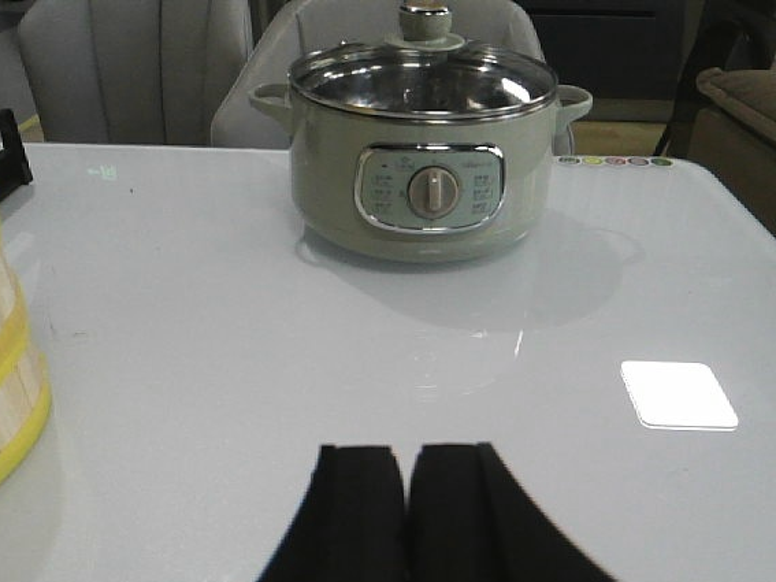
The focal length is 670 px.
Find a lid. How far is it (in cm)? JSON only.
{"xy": [475, 81], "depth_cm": 58.1}
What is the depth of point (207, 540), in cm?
36.1
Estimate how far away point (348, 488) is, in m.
0.104
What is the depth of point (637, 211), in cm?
72.2
